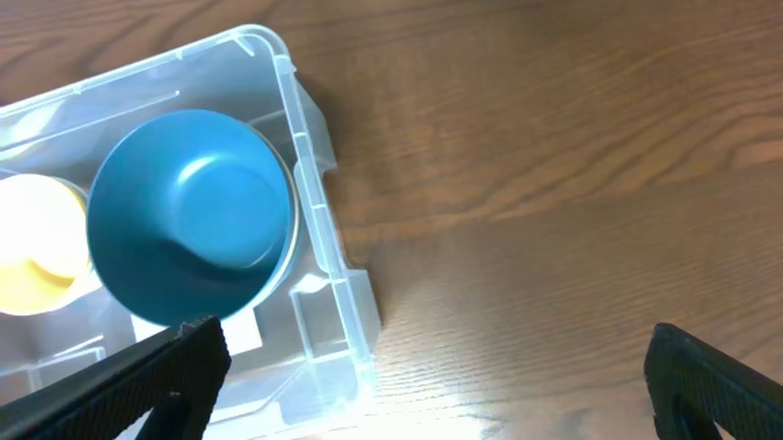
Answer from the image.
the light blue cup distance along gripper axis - 28 cm.
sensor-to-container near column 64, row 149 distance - 37 cm.
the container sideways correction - Left 31 cm.
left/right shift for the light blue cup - Left 21 cm.
